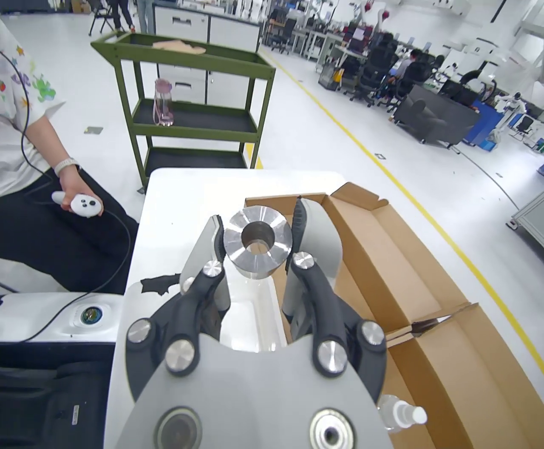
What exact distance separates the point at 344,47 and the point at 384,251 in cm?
477.3

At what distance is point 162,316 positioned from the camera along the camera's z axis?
3.01 inches

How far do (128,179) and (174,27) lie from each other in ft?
3.51

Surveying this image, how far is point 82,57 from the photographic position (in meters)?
2.67

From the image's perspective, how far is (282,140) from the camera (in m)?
2.06

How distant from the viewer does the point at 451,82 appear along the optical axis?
253.9cm

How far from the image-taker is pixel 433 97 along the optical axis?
265.3 cm

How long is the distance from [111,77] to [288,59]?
408.7 centimetres

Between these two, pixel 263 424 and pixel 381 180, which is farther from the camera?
pixel 381 180

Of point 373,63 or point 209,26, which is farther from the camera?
point 373,63

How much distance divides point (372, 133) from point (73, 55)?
14.377ft

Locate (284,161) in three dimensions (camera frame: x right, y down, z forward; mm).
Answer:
(181, -488, 1812)

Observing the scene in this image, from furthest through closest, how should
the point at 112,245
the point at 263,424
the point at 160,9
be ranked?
the point at 160,9, the point at 112,245, the point at 263,424

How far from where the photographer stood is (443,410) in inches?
9.91

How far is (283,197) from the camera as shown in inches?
18.44

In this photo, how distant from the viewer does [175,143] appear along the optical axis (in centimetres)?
172.6

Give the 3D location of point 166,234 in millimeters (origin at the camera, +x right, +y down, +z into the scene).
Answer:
(-210, 39, 437)
